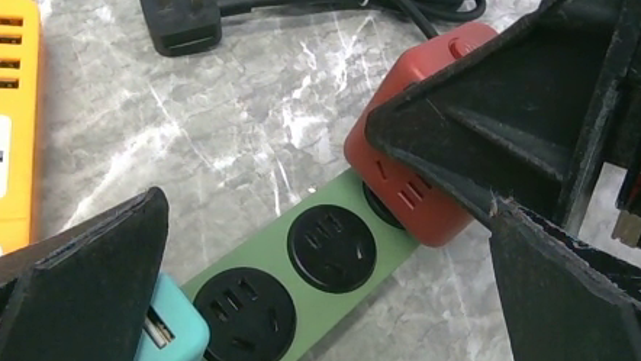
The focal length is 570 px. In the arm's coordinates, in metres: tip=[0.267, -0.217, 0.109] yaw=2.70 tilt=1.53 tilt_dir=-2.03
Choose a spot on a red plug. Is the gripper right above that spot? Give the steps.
Red plug: at (429, 215)
Going straight down, the gripper lands at: (262, 304)
Gap right in the image ≈ 0.051 m
Gap up in the image ≈ 0.028 m
Image right, in the arm's axes = (cos(yaw), sin(yaw)) = (cos(2.70), sin(2.70)) = (-0.904, 0.427)
Image up, in the arm's axes = (-sin(yaw), cos(yaw)) = (-0.427, -0.904)
Move = gap right * image right + gap up * image up = 0.051 * (-0.904, 0.427) + 0.028 * (-0.427, -0.904) = (-0.058, -0.004) m
Goal = tip + move = (0.267, -0.217) + (-0.058, -0.004) = (0.209, -0.221) m
Distance to move = sqrt((-0.058)^2 + (-0.004)^2) = 0.058 m
Lined up (within 0.02 m)? 0.058 >= 0.02, so no
